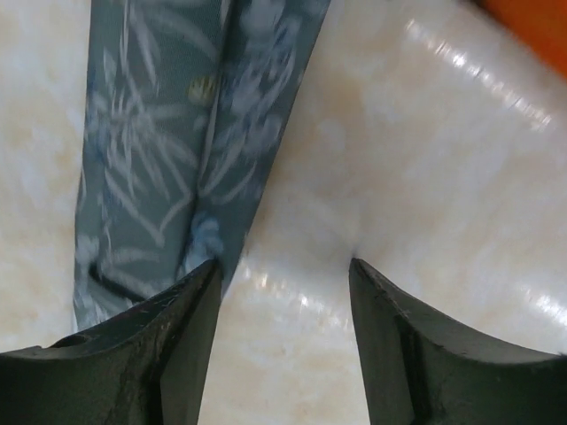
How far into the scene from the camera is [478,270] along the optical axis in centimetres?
14.3

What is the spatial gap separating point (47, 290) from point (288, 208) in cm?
12.5

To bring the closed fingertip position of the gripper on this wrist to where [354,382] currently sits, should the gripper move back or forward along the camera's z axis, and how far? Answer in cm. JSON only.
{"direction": "forward", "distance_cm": 2.8}

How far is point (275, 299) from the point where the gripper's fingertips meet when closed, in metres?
0.02

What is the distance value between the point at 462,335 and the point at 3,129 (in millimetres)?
171

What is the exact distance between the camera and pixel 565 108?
11.5 centimetres

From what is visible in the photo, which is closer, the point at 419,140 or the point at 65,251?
the point at 419,140

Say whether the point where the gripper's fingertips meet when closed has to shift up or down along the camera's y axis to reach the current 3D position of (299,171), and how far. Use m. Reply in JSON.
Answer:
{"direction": "up", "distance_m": 0.036}

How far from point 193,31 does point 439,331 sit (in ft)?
0.34

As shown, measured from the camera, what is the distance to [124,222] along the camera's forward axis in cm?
14.7

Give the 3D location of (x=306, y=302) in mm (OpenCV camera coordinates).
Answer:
(10, 38, 162)

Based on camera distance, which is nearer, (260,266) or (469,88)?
(469,88)

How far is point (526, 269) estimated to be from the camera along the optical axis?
0.14 metres

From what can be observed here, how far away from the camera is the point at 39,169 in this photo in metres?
0.15

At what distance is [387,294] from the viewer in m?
0.10

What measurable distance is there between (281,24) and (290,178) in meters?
0.05

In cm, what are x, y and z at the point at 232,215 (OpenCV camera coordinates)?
(-1.9, 0.1, 14.5)

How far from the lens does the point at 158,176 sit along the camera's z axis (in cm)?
13.6

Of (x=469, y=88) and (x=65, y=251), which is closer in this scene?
(x=469, y=88)

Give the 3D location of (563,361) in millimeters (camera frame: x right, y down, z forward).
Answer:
(29, 15, 38)

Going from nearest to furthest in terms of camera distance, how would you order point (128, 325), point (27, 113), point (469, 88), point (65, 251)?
point (128, 325) < point (469, 88) < point (27, 113) < point (65, 251)

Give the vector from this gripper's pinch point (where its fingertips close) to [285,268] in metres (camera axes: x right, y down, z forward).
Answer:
(0.000, 0.001, 0.007)

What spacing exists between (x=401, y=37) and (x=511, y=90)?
38 mm

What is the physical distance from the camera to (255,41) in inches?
4.65

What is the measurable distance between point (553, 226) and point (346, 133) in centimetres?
8.1

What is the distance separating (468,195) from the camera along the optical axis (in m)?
0.13

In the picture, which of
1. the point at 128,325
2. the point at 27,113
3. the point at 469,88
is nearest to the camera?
the point at 128,325
